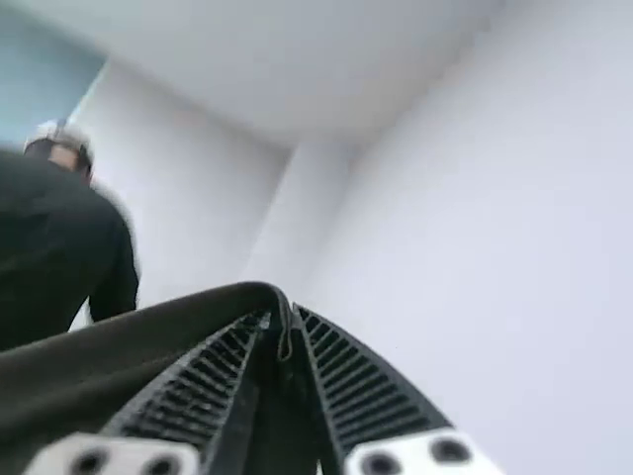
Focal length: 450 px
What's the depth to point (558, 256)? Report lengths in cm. roughly 67.1 cm
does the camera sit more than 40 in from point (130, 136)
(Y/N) Y
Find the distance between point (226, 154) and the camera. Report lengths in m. roughly 2.056 m
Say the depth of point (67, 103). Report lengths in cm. roughly 188.6 cm
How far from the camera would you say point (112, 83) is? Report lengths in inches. roughly 77.0 in
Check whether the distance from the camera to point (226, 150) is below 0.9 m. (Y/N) N
